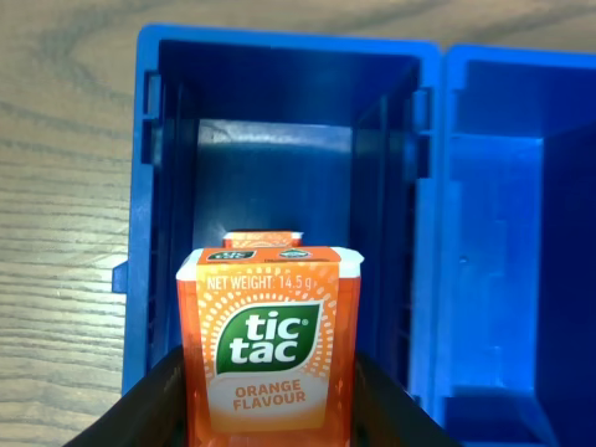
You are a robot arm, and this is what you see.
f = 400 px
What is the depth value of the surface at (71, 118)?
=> 20.2 cm
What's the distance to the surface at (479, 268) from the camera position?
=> 22.1 cm
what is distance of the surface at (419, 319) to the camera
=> 13.3 cm
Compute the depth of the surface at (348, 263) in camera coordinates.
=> 8.3 cm
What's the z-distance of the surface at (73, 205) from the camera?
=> 20.1 cm
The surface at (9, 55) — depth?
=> 20.0 cm
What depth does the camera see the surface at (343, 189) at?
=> 21.4 cm
